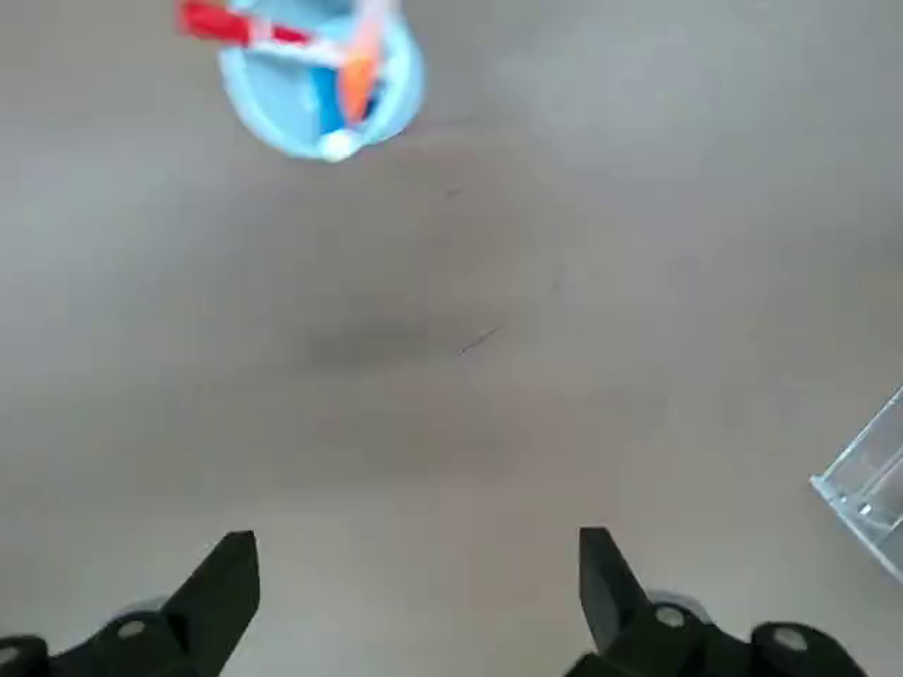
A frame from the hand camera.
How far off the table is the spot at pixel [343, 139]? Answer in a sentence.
The spot at pixel [343, 139] is 9.5 cm above the table.
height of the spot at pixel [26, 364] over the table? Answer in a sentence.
Relative to the table, the height of the spot at pixel [26, 364] is 0.0 cm.
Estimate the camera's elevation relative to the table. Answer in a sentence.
The camera is 39.4 cm above the table.
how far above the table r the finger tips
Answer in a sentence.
The fingertips are 27.1 cm off the table.
